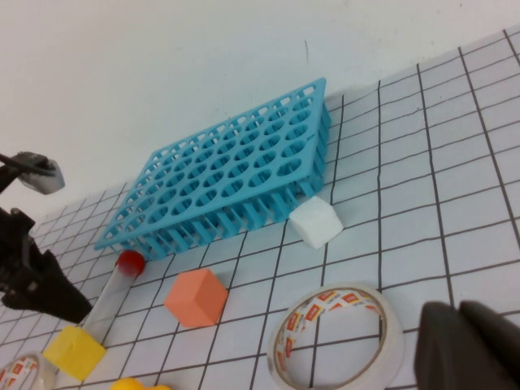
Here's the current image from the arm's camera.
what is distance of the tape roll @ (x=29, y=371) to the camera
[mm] Looks like 487 millimeters.
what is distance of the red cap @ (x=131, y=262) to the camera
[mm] Looks like 535 millimeters.
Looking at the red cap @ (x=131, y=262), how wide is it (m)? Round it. 0.03 meters or so.
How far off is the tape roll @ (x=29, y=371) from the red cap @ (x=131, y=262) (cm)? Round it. ~14 centimeters
